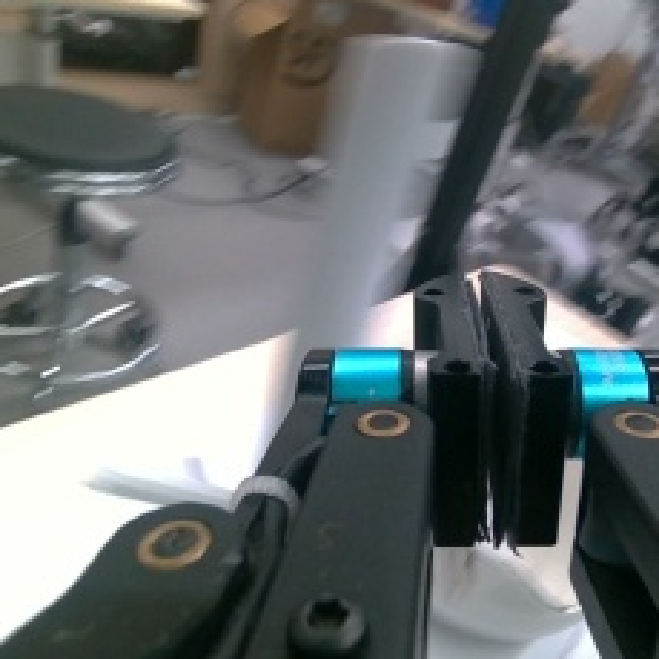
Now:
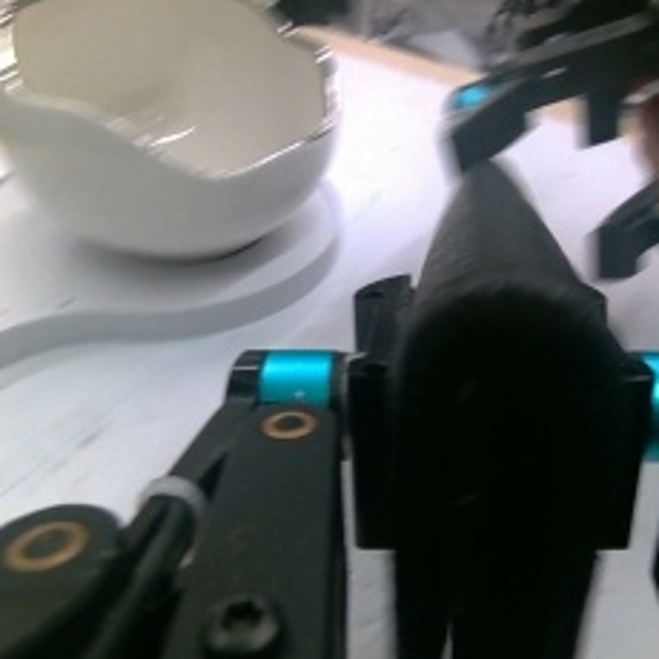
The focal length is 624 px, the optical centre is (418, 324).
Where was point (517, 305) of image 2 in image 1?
moved
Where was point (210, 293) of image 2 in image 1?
out of view
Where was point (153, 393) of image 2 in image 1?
out of view
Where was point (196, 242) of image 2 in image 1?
[505, 634]
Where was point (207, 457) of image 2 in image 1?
on the gripper
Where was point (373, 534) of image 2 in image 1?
on the gripper
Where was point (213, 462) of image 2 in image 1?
on the gripper
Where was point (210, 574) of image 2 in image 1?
on the gripper
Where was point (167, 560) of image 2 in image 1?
on the gripper
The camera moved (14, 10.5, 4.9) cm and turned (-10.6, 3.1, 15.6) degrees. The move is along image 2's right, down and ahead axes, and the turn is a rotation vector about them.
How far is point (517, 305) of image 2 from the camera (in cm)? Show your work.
In image 1: it moved, so can't triangulate
Depth by eye ~ 7.0 cm
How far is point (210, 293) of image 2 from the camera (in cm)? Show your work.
In image 1: out of view, so can't triangulate
Depth by eye ~ 25.9 cm
